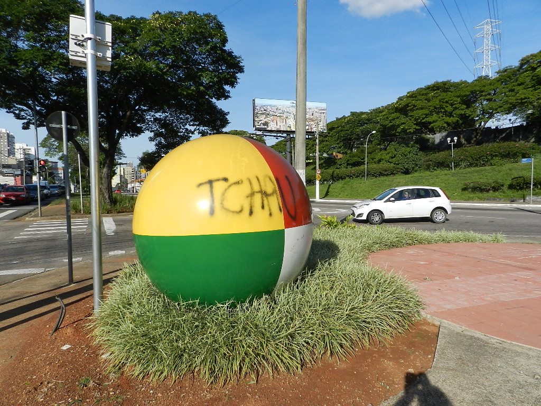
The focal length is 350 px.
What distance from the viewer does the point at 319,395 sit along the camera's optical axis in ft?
8.71

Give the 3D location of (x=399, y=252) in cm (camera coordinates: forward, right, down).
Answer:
(803, 299, 114)

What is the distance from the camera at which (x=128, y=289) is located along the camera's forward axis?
12.9 ft

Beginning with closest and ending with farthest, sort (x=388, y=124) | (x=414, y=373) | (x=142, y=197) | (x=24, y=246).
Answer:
(x=414, y=373) < (x=142, y=197) < (x=24, y=246) < (x=388, y=124)

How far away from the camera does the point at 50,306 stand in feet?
15.1

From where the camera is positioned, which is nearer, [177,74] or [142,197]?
[142,197]

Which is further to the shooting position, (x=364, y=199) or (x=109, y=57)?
(x=364, y=199)

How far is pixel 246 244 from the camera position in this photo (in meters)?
3.21

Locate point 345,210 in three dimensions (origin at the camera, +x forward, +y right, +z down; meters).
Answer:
(19.95, 4.33, 0.44)

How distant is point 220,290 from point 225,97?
17.4 meters

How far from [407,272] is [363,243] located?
171 centimetres

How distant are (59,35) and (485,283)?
1877cm

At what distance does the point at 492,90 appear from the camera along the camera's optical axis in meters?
38.6

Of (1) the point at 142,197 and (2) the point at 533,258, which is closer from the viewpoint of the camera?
(1) the point at 142,197

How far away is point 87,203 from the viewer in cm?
2080

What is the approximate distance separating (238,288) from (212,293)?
257mm

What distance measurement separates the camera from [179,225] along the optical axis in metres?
3.20

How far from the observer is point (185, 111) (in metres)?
20.1

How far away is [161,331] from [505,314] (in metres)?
4.03

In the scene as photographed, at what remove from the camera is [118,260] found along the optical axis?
7.58 meters

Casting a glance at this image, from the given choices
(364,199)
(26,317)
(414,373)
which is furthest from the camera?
(364,199)

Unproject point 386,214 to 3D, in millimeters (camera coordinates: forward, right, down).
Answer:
(13773, 4606, 451)

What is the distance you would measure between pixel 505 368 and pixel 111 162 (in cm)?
2038
